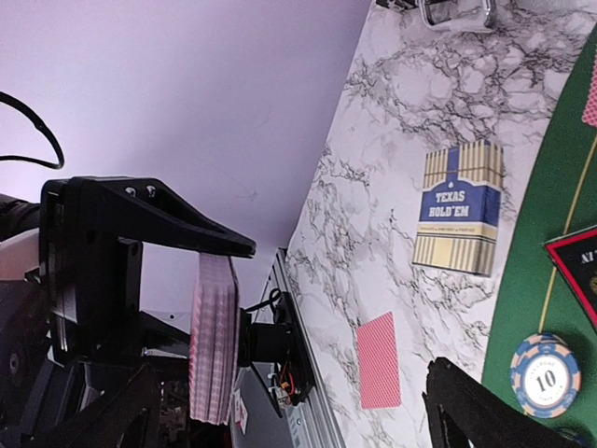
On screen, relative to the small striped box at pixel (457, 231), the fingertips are lower.
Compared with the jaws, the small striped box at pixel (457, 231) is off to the right.
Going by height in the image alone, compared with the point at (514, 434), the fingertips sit higher.
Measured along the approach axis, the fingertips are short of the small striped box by 11.2 cm.
